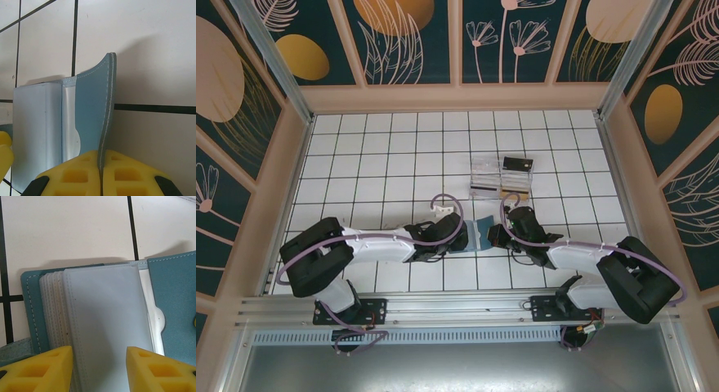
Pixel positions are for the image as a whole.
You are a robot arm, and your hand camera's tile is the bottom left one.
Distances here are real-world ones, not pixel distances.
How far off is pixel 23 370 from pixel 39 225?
0.090 m

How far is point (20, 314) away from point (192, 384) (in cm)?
9.5

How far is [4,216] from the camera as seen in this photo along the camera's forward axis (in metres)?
0.101

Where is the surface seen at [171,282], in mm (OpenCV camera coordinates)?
(61, -9, 133)

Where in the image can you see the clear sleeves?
[102,314]

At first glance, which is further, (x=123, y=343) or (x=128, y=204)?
(x=128, y=204)

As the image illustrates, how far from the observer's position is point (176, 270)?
0.434 feet

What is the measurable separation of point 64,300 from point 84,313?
0.57 inches

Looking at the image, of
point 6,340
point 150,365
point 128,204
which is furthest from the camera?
point 128,204

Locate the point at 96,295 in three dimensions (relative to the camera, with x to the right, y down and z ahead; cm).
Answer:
(-0.1, 0.1, 10.6)

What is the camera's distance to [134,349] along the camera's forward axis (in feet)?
0.277

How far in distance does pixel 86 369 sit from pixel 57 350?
2.6 cm

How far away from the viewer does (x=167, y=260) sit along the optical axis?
0.133 metres

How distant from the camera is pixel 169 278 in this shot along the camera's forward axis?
0.436 feet

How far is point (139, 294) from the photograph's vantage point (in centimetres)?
12.0

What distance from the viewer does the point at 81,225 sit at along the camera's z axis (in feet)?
0.395

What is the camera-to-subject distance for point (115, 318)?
0.364ft

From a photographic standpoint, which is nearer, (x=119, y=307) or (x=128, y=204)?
(x=119, y=307)
